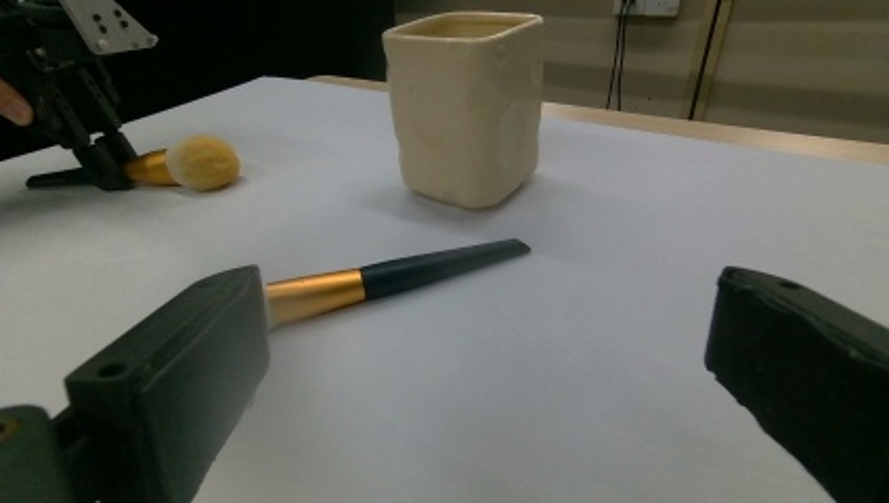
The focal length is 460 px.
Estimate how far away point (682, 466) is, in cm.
15.7
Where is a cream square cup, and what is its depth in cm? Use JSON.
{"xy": [464, 57], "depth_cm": 24.3}
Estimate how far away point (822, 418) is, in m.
0.068
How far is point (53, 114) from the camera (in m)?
0.322
